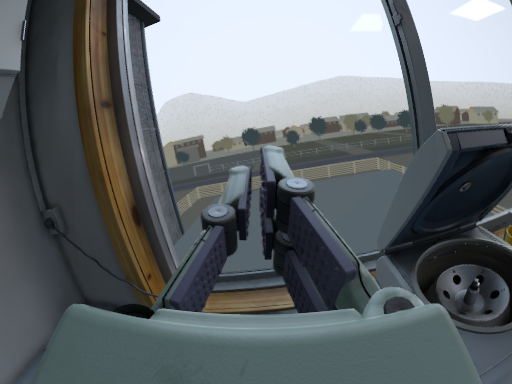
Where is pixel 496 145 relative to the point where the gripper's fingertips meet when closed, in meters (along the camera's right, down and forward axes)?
(0.248, -0.048, 0.013)

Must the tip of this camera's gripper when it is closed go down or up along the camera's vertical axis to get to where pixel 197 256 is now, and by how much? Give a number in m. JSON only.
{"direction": "down", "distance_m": 0.021}

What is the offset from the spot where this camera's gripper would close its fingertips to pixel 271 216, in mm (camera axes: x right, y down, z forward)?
(7, 10, -30)

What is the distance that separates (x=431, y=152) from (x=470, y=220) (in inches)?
11.29

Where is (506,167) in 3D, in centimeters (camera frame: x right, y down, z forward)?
(36.6, -3.6, 19.5)

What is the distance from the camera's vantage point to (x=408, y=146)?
27.260 meters

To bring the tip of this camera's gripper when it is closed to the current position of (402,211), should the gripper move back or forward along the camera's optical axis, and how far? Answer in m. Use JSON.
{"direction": "forward", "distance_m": 0.131}

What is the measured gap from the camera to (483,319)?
0.165m

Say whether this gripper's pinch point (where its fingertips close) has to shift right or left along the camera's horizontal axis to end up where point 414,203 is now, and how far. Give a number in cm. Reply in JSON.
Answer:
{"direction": "right", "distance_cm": 18.5}

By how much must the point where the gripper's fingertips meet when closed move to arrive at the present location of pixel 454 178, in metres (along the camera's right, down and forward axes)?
(0.219, -0.015, 0.059)

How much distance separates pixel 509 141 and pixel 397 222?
0.635ft

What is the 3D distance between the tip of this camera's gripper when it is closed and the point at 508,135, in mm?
285

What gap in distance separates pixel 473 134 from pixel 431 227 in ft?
0.691

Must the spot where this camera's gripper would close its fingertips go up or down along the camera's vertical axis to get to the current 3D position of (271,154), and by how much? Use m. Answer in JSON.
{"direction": "up", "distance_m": 0.020}

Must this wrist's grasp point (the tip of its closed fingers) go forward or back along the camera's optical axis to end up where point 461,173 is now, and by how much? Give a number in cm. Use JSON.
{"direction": "forward", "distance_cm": 5.2}

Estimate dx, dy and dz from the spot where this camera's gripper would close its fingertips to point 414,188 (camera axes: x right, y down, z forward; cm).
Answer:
(18.1, -0.4, 9.3)

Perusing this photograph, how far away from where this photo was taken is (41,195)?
1.760 feet

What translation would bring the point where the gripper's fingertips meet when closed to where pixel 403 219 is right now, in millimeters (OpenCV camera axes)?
(193, 36, 130)

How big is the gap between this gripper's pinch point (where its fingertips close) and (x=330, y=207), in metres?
4.576

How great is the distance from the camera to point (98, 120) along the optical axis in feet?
1.545
